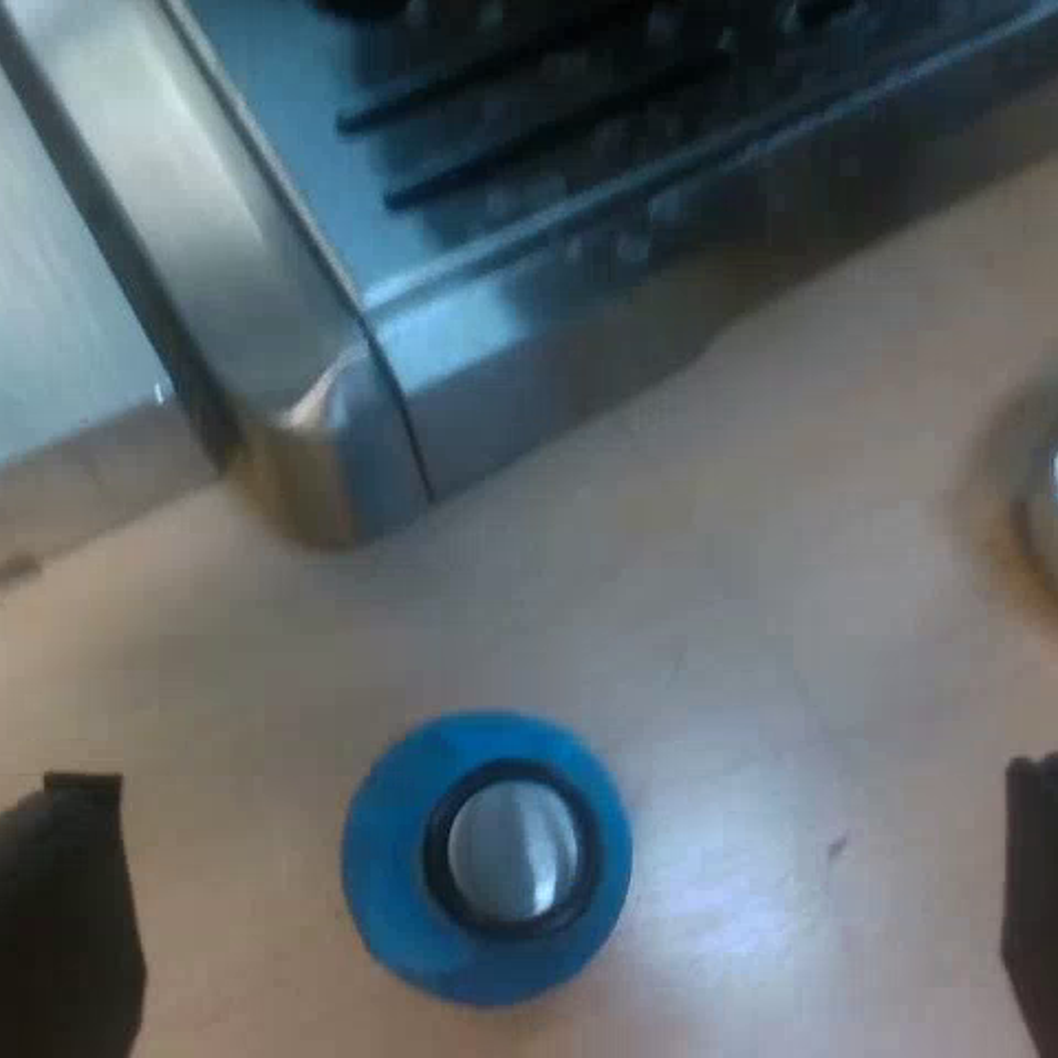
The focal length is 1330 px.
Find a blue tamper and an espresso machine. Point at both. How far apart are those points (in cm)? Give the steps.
Blue tamper: at (490, 847), depth: about 17.5 cm
Espresso machine: at (358, 243), depth: about 20.6 cm
Gap in the image plane: about 8.9 cm
Depth gap = 20.6 - 17.5 = 3.1 cm
Total distance = sqrt(gap in the image plane^2 + depth gap^2) = sqrt(8.9^2 + 3.1^2) = 9.4 cm
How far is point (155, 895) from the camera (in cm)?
23.2
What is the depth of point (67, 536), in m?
0.237
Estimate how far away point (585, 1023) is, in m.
0.234
